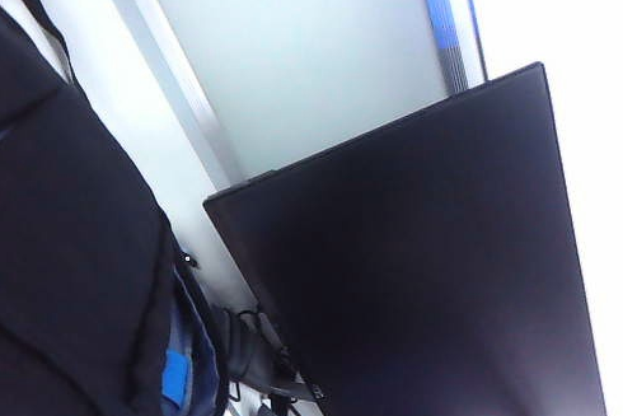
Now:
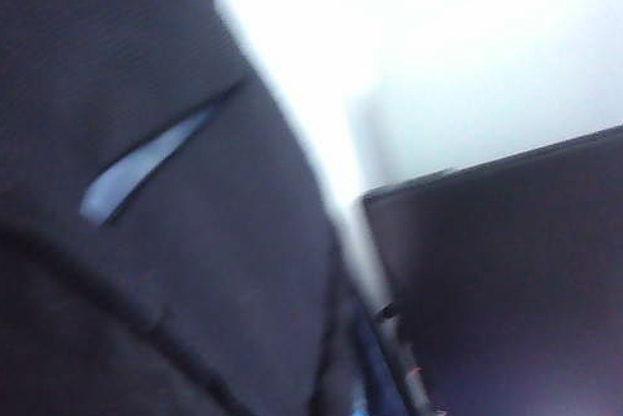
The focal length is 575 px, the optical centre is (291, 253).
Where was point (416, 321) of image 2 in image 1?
[278, 306]
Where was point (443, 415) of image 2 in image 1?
[316, 388]
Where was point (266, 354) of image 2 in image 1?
[67, 286]
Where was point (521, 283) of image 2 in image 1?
[353, 261]
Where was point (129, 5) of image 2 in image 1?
out of view
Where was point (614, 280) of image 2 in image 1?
[424, 250]
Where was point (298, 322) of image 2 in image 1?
[103, 271]
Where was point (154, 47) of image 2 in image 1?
out of view
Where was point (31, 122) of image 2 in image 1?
out of view
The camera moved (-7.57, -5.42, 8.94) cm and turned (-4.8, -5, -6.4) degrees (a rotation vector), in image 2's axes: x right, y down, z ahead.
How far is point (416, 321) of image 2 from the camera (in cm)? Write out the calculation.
Same point in image 1: (278, 306)
Lens distortion: small
Corrected for the turn = (278, 306) rotated by (4.8, 5, 6.4) degrees = (325, 259)
Disparity in x = 325 - 416 = -91 px
Pixels from centre = 325 - 291 = 34 px
Depth = (focal length * move right - pixels from centre * move ahead) / disparity = (575 * (-7.57) - 34 * 8.94) / (-91) = (-4352.75 - 303.96) / (-91) = -4656.71 / (-91) = 51.2 cm
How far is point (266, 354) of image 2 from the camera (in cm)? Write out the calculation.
Same point in image 1: (67, 286)
Lens distortion: small
Corrected for the turn = (67, 286) rotated by (4.8, 5, 6.4) degrees = (123, 216)
Disparity in x = 123 - 266 = -143 px
Pixels from centre = 123 - 291 = -168 px
Depth = (focal length * move right - pixels from centre * move ahead) / disparity = (575 * (-7.57) - (-168) * 8.94) / (-143) = (-4352.75 - (-1501.92)) / (-143) = -2850.83 / (-143) = 19.9 cm
